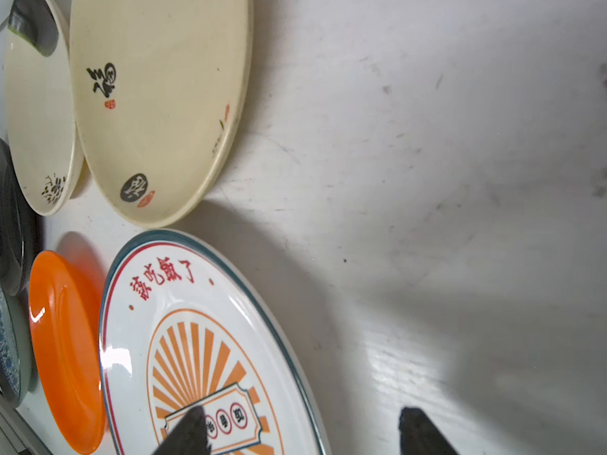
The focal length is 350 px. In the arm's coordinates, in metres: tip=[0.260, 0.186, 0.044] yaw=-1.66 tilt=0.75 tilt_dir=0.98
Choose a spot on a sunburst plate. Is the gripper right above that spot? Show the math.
Sunburst plate: at (196, 338)
Where the gripper would land: (358, 370)
Error right in the image ≈ -0.090 m
Error up in the image ≈ -0.013 m (measured parallel to the ground, though from here the point appears above the landing spot)
Image right, in the arm's axes = (cos(yaw), sin(yaw)) = (cos(-1.66), sin(-1.66)) = (-0.089, -0.996)
Image up, in the arm's axes = (-sin(yaw), cos(yaw)) = (0.996, -0.089)
Move = error right * image right + error up * image up = -0.090 * (-0.089, -0.996) + (-0.013) * (0.996, -0.089) = (-0.005, 0.091) m
Goal = tip + move = (0.260, 0.186) + (-0.005, 0.091) = (0.255, 0.277) m
Distance to move = sqrt((-0.005)^2 + 0.091^2) = 0.091 m
Lined up (within 0.02 m)? 0.091 >= 0.02, so no
